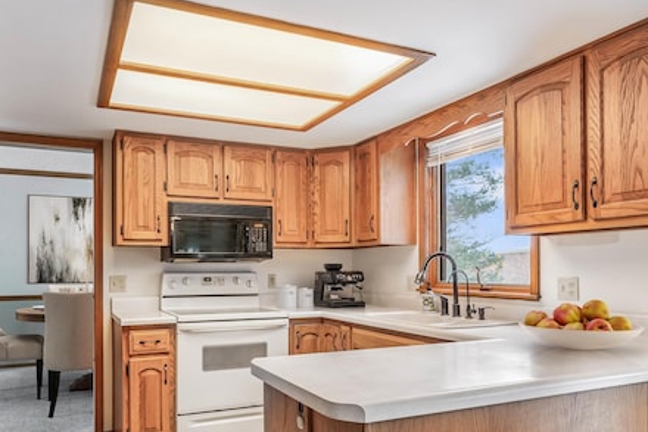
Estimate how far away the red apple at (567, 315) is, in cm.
182.0
